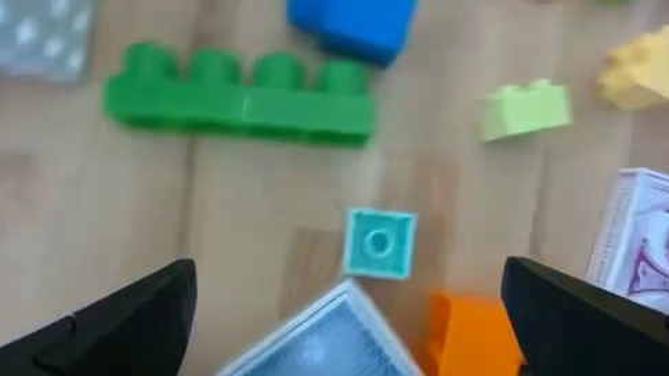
**Would a ruler show the tiny teal brick at x=379, y=243 as wider than 6.8 centimeters? Write 1 for yes and 0 for no.**
0

**what's the real distance the tiny teal brick at x=379, y=243 to the blue card pack at x=315, y=367
Use a full sentence.**
As the crow flies, the tiny teal brick at x=379, y=243 to the blue card pack at x=315, y=367 is 7.0 centimeters.

**Kindly provide the distance between the blue brick at x=349, y=11 and the long green brick at x=239, y=97. Use a full sentence.**
The distance of the blue brick at x=349, y=11 from the long green brick at x=239, y=97 is about 6.5 centimeters.

